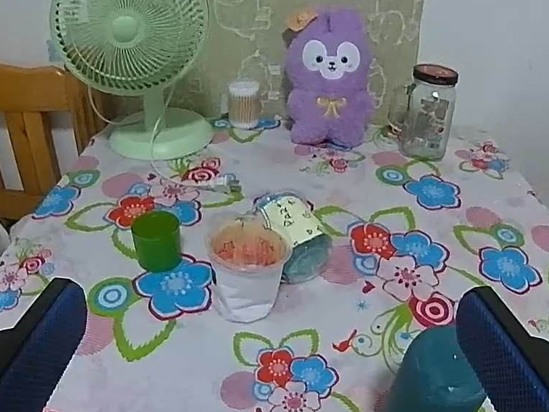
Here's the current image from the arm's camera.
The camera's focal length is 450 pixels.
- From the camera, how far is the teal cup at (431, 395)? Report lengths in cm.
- 21.3 cm.
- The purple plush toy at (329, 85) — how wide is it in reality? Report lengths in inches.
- 5.0 in.
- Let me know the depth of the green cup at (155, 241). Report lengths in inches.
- 16.8 in.
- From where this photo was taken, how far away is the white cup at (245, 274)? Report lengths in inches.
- 14.2 in.
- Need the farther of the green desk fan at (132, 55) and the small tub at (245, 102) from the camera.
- The small tub.
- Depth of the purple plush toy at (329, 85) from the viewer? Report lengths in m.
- 0.679 m.
